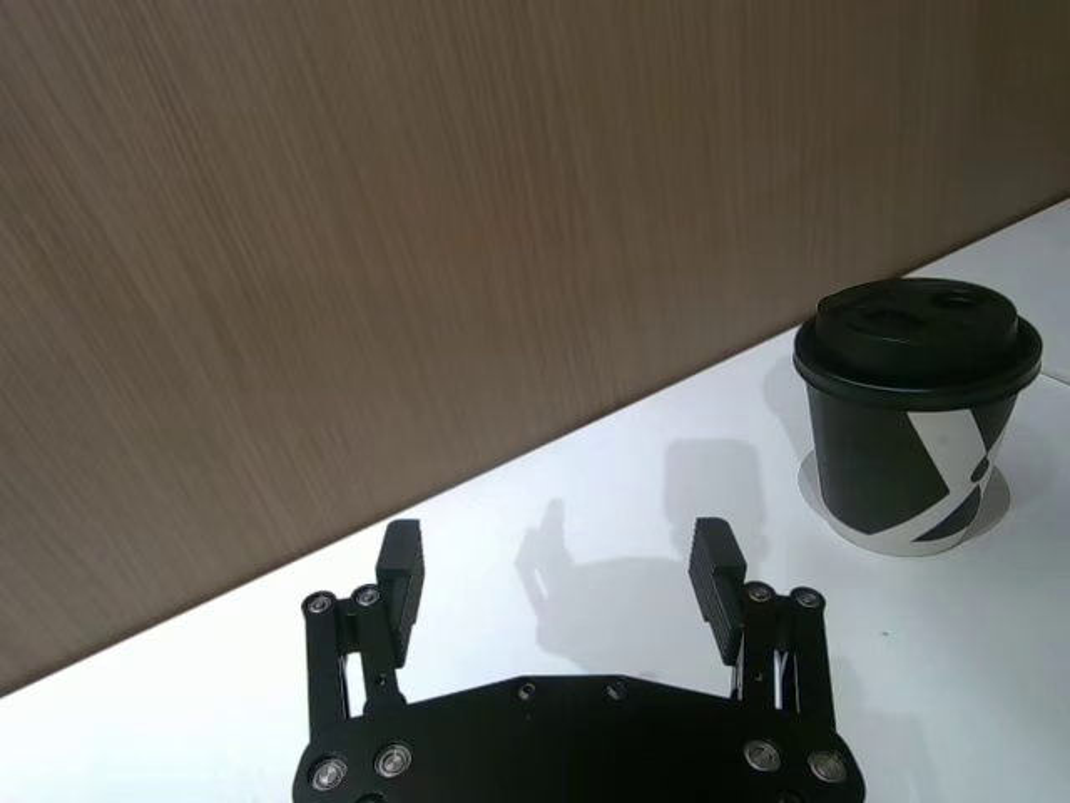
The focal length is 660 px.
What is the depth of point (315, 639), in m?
0.143
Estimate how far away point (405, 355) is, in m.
0.373
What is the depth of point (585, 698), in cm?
11.4
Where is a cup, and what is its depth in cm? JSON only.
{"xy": [915, 367], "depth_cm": 24.1}
